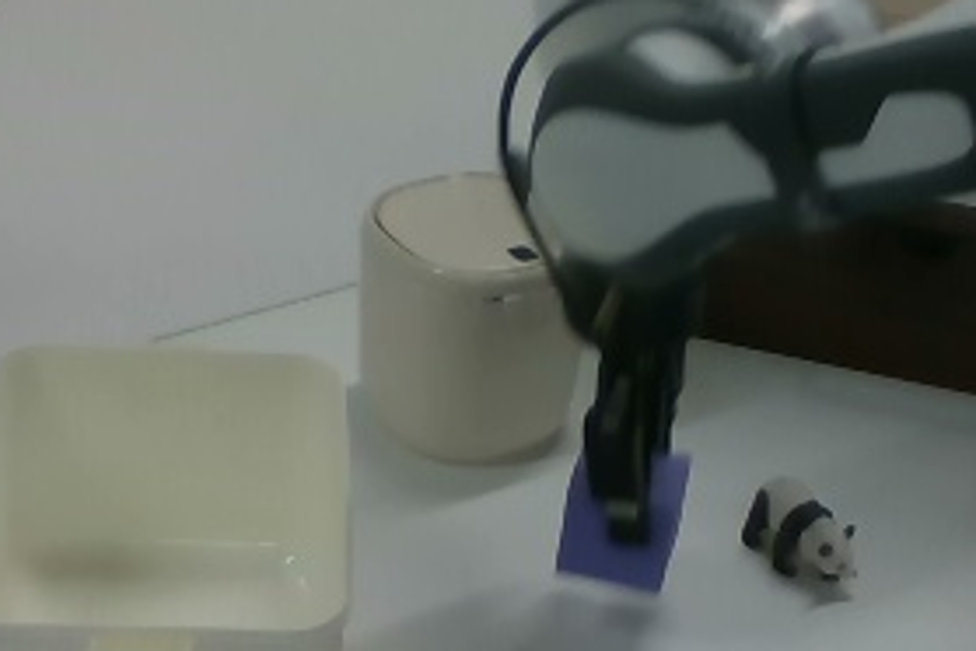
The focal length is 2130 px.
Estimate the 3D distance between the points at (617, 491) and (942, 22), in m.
0.38
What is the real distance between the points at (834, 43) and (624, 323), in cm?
19.8
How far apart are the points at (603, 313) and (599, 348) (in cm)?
2.1
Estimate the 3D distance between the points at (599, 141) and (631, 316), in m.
0.20
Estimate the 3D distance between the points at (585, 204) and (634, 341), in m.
0.19
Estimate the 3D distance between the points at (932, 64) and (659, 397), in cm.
35.4
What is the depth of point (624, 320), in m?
1.05
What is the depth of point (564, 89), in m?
0.88
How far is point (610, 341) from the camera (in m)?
1.06
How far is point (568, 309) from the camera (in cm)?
107.0
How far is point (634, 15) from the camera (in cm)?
95.0
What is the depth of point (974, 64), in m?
0.75
